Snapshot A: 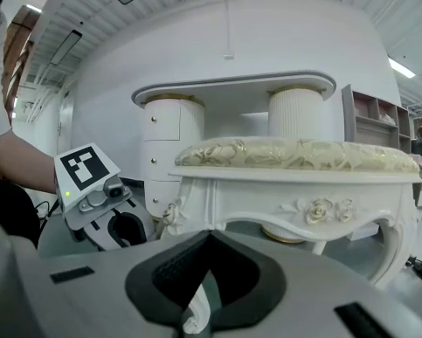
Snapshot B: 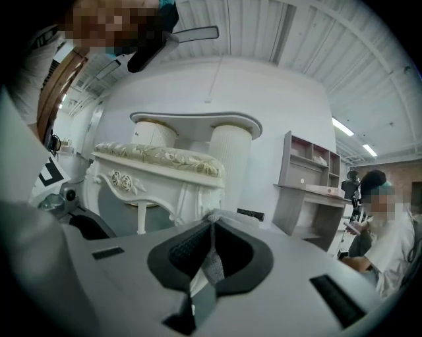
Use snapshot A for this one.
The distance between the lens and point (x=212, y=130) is 1095 mm.
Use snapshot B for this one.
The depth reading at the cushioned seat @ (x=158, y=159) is 128 mm.
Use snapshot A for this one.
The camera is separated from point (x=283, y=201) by 122 mm.
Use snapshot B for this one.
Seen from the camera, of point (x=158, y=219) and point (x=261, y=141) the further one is point (x=261, y=141).
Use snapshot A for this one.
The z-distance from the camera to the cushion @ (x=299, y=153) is 109 mm.
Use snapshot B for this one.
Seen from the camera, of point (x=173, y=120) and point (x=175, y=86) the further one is point (x=175, y=86).
